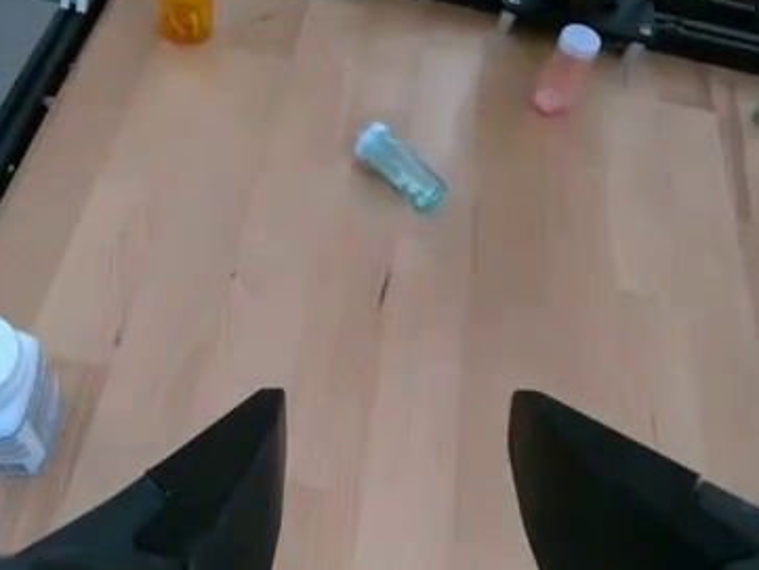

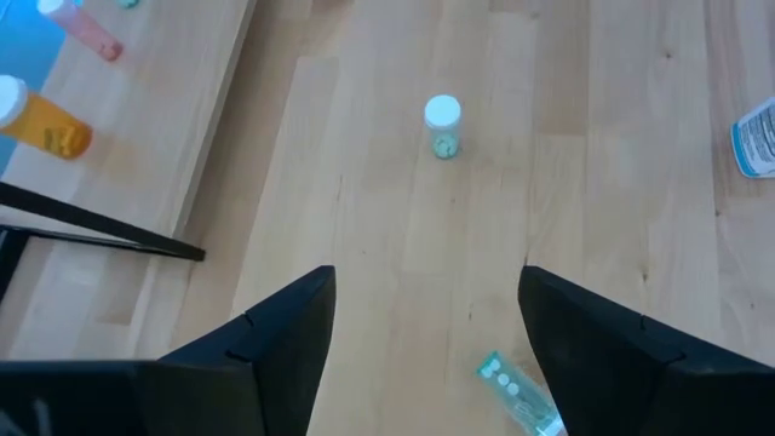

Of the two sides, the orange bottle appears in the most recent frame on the left.
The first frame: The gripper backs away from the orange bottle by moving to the left.
